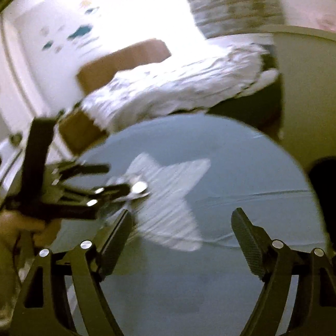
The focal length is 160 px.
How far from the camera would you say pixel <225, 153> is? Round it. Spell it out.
twenty-four centimetres
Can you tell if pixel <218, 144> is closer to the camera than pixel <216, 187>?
no
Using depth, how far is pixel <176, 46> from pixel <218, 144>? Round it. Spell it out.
two hundred seventy-seven centimetres
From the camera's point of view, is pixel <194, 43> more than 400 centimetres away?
no
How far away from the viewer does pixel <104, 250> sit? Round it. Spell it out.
seven centimetres
